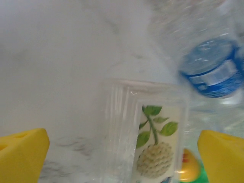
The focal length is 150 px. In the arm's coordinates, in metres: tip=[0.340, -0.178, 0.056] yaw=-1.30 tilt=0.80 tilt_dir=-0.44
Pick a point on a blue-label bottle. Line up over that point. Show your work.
Blue-label bottle: at (213, 72)
Where the gripper would land: (94, 125)
Offset right in the image ~ 0.112 m
Offset up in the image ~ 0.053 m
Image right, in the arm's axes = (cos(yaw), sin(yaw)) = (cos(-1.30), sin(-1.30)) = (0.267, -0.964)
Image up, in the arm's axes = (-sin(yaw), cos(yaw)) = (0.964, 0.267)
Move = offset right * image right + offset up * image up = 0.112 * (0.267, -0.964) + 0.053 * (0.964, 0.267) = (0.081, -0.094) m
Goal = tip + move = (0.340, -0.178) + (0.081, -0.094) = (0.421, -0.272) m
Distance to move = sqrt(0.081**2 + (-0.094)**2) = 0.124 m
Lined up before the move (within 0.02 m)? 0.124 >= 0.02, so no
